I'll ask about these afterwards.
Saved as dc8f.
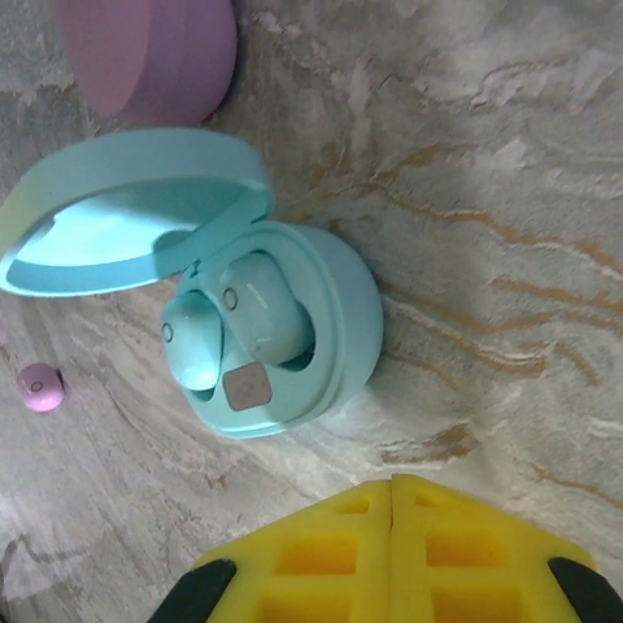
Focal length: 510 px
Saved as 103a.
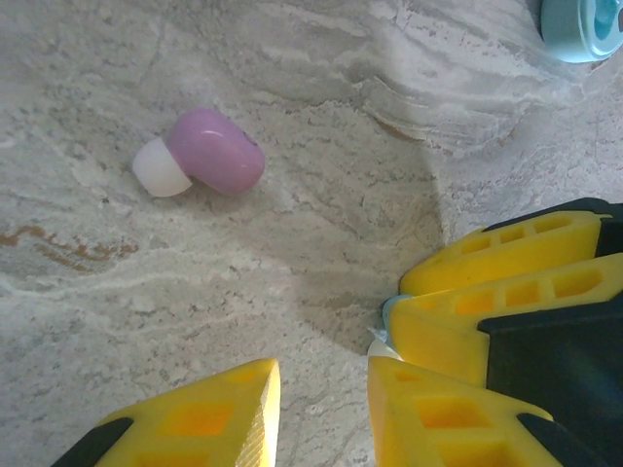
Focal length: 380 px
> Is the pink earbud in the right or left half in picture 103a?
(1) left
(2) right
1
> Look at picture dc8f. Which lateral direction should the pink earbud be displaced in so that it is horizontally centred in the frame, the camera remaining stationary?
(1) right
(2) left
1
